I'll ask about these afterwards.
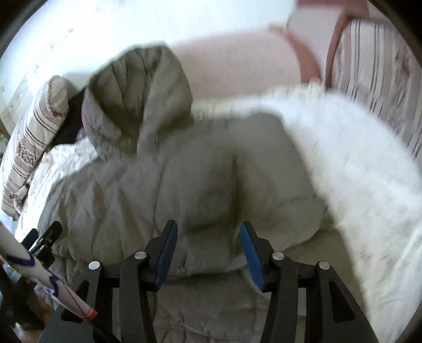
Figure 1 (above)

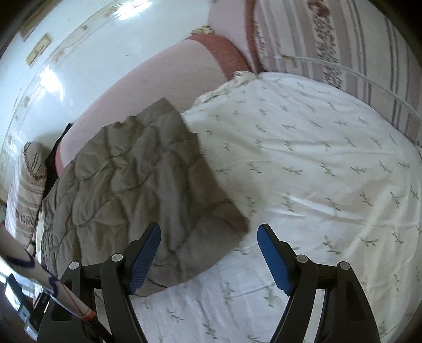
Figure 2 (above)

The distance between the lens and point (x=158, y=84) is 38.7 cm.
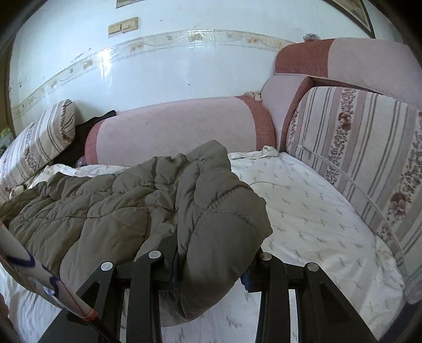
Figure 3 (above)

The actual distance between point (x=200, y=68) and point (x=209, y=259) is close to 85.4 cm.
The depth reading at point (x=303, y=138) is 50.4 cm.
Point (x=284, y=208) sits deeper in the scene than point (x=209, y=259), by 28.4 cm.
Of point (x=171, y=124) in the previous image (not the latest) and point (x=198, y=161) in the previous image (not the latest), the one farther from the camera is point (x=171, y=124) in the previous image (not the latest).
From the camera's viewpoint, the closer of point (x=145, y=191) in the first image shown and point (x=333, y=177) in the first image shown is point (x=145, y=191) in the first image shown.
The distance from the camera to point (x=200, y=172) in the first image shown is 15.2 cm.
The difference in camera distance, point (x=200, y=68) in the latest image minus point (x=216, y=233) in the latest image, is 59.1 cm.
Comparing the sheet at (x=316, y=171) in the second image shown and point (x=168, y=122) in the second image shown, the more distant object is point (x=168, y=122) in the second image shown.
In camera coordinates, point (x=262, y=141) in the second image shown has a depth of 24.4 cm.
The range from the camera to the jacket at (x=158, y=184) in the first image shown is 15.8 cm.
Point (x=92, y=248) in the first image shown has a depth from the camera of 13.2 cm.
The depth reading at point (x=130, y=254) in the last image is 13.8 cm.
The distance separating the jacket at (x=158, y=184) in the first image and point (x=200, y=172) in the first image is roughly 4.5 cm.
